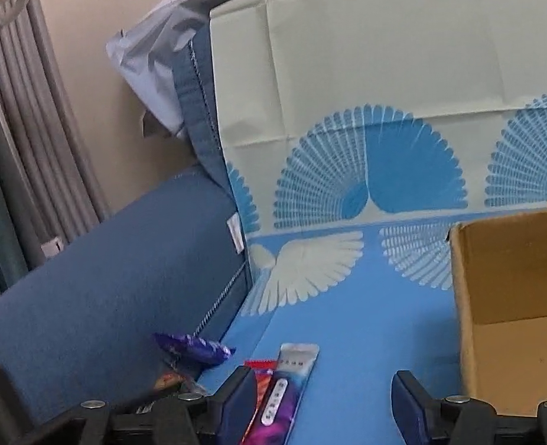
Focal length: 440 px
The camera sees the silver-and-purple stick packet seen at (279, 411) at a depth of 35 centimetres.
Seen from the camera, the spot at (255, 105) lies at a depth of 63 centimetres.
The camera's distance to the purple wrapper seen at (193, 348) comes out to 43 centimetres.
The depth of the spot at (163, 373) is 41 centimetres.
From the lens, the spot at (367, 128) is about 58 centimetres away.
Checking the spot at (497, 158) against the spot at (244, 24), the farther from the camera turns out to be the spot at (244, 24).
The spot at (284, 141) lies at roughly 62 centimetres from the camera.
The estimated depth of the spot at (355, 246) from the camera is 60 centimetres.
